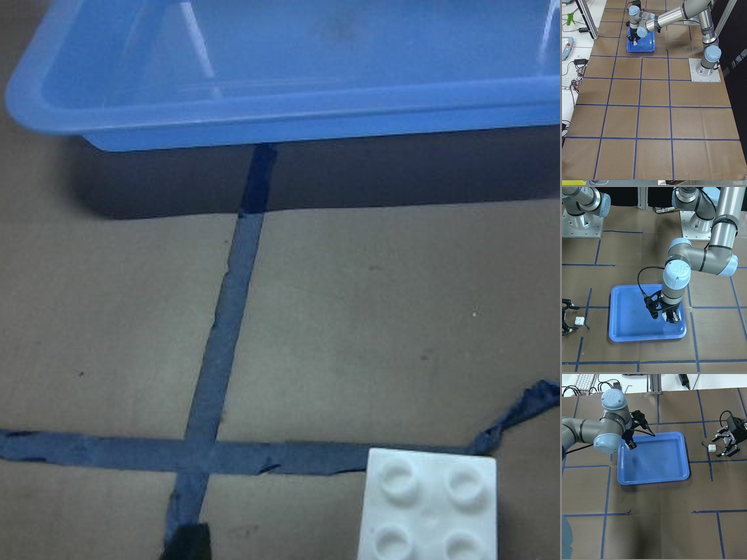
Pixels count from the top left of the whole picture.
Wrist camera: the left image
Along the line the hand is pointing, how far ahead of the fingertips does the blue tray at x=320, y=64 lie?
About 14.0 centimeters.
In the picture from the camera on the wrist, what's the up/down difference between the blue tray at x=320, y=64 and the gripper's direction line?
Offset is 15.9 centimeters up.
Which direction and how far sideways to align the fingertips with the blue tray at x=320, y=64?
Best guess: 2.5 centimeters to the left.
